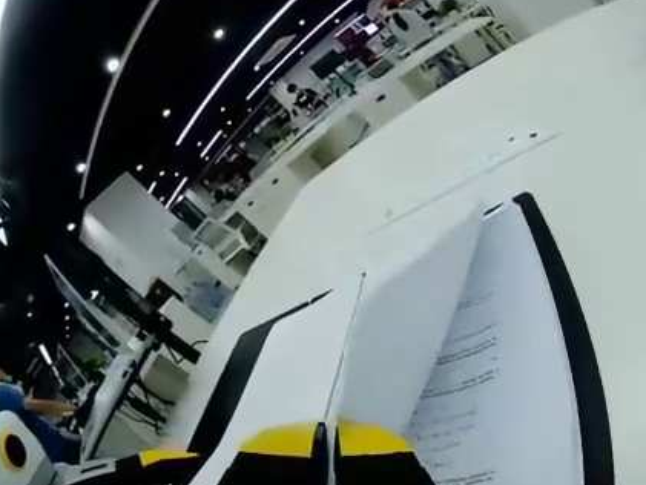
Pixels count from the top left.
**Let me know the depth of pixel [108, 252].
[A] 4.04 m
[B] 2.38 m
[C] 1.40 m**
A

**How far off is pixel [151, 283] from whoever took this picture?
[A] 2.21 m
[B] 4.06 m
[C] 1.21 m**
B

**Is pixel [510, 102] in front of pixel [499, 304], as seen from the camera?
[A] No
[B] Yes**
A

**Does pixel [292, 48] fall at a range of less than 9 m from the camera?
[A] Yes
[B] No**
A

**How far from the camera would you say pixel [588, 204] is?
[A] 0.63 m
[B] 0.19 m
[C] 0.29 m
[D] 0.43 m**
B

